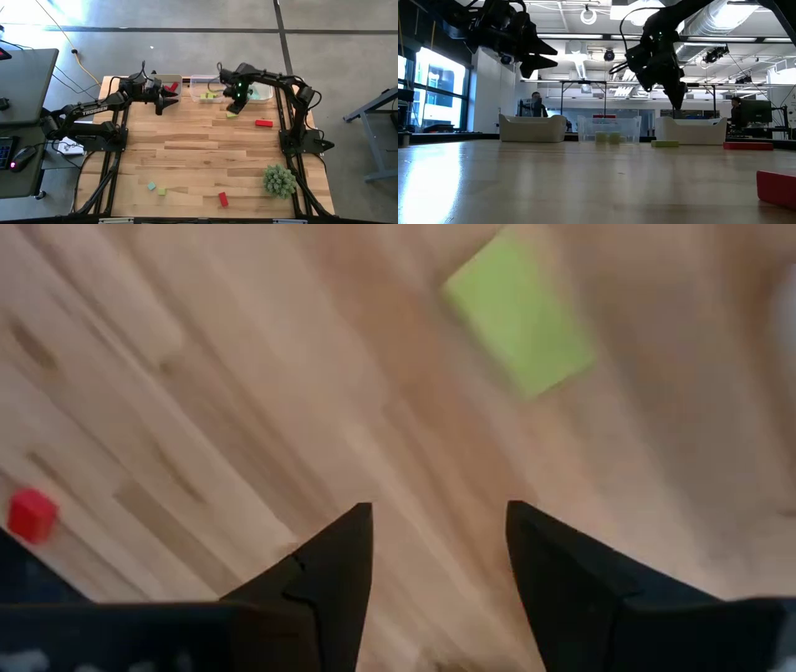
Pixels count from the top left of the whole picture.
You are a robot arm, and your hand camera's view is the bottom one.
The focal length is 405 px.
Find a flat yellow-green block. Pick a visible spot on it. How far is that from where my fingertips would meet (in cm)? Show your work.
Where the fingertips would meet: pixel (445, 517), depth ≈ 10.9 cm
Flat yellow-green block: pixel (520, 310), depth ≈ 15.9 cm
Ahead = object depth - fingertip depth = 15.9 - 10.9 = 5.0 cm
Right of the fingertips ≈ 3.5 cm
Down from the fingertips ≈ -7.3 cm
Total distance = √(ahead² + right² + down²) = √(5.0² + 3.5² + (-7.3)²) = 9.5 cm
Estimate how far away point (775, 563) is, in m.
0.202
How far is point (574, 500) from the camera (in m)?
0.213
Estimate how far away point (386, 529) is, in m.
0.260
